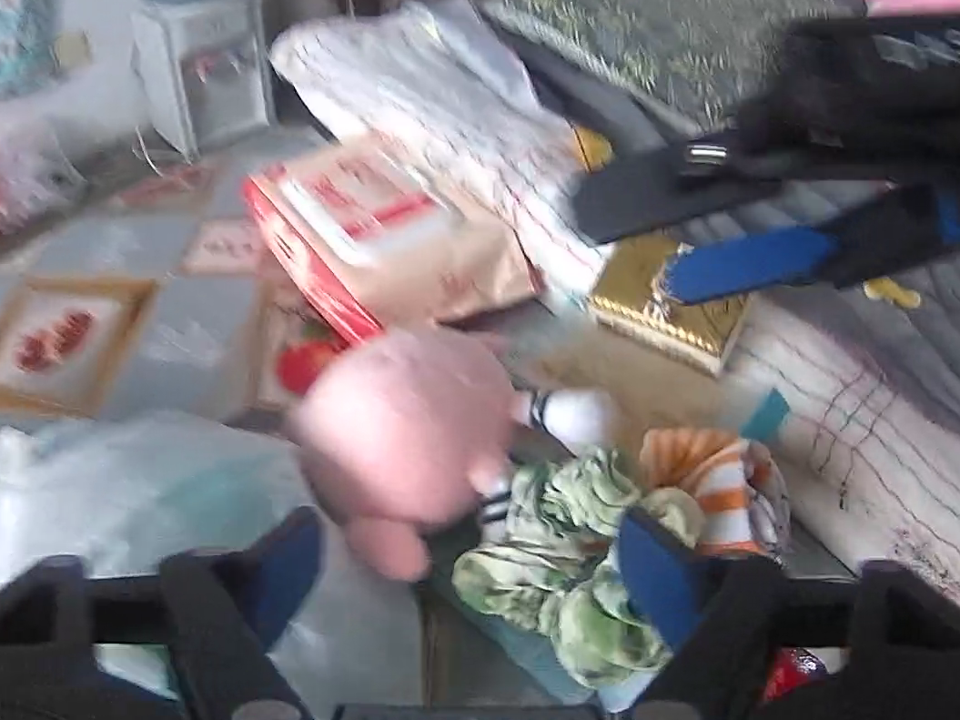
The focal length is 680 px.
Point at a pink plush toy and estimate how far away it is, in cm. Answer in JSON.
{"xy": [403, 431], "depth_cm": 22.6}
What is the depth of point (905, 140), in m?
0.116
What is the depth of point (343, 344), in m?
0.382
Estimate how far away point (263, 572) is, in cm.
9.9
